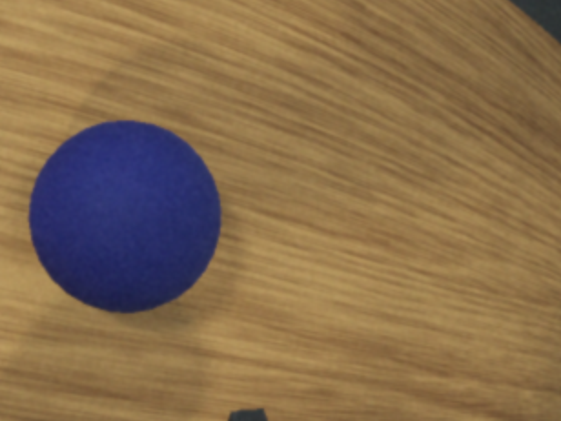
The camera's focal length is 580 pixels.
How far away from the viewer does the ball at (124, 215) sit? 0.163 metres
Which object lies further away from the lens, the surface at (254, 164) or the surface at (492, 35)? the surface at (492, 35)
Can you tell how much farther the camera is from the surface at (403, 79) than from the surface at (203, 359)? 0.080 metres
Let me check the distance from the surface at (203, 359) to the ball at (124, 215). 0.104 metres
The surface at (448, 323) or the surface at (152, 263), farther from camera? the surface at (448, 323)
